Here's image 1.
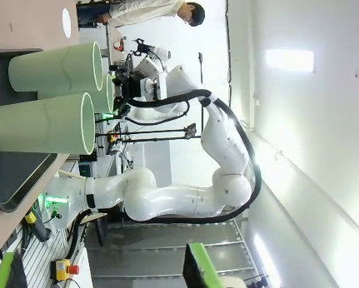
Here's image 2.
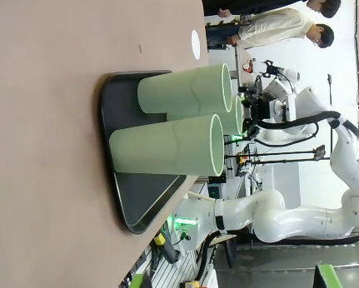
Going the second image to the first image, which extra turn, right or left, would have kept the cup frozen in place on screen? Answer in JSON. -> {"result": "left"}
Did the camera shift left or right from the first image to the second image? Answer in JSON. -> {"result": "left"}
